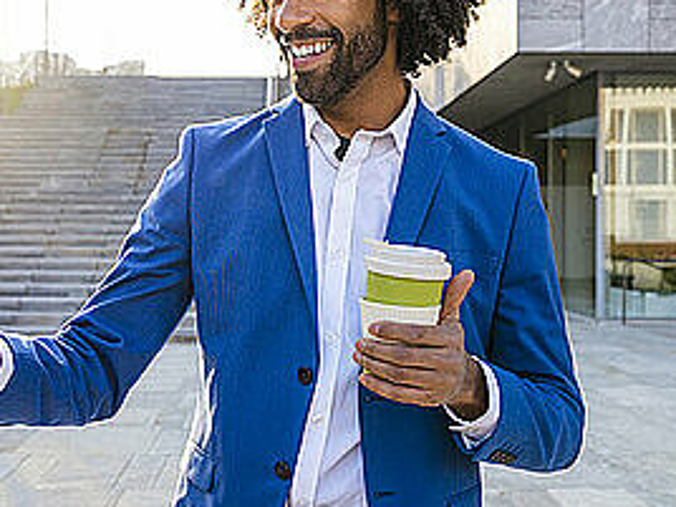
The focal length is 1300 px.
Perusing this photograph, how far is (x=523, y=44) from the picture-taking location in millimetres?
18035

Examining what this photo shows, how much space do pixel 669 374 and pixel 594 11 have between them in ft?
21.8

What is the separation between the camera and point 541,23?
59.3 ft

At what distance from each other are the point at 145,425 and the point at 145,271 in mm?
7555

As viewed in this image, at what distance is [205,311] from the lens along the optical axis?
2.02 metres

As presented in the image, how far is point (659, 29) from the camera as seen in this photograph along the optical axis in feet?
59.3

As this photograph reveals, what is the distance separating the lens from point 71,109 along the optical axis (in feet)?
89.2

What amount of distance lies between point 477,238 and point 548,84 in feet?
68.3

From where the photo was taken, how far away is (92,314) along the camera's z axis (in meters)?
2.05

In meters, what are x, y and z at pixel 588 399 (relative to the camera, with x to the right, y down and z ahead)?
(2.11, 1.23, 11.07)

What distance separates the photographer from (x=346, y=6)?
6.85 ft

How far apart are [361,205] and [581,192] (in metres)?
20.5

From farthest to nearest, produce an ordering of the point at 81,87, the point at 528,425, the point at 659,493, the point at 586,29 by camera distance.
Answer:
the point at 81,87 → the point at 586,29 → the point at 659,493 → the point at 528,425

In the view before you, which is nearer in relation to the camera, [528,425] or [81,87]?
[528,425]

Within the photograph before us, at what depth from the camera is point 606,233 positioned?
20895 millimetres

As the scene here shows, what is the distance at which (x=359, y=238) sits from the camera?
2002 millimetres

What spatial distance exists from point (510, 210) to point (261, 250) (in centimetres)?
40

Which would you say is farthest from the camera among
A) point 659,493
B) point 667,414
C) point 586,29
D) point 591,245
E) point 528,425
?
point 591,245

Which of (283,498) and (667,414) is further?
(667,414)

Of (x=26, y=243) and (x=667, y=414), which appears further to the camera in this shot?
(x=26, y=243)

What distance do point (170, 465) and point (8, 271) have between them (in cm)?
1061

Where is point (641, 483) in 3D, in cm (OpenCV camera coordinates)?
(175, 132, 757)

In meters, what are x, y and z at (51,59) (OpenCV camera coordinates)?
(-8.50, -5.77, 38.22)
